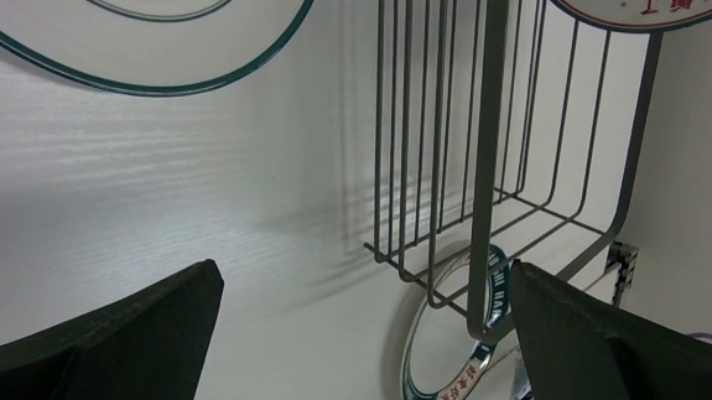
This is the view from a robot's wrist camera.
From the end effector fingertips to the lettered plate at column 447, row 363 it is 36 centimeters.
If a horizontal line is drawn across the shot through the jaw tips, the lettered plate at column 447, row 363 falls below it.
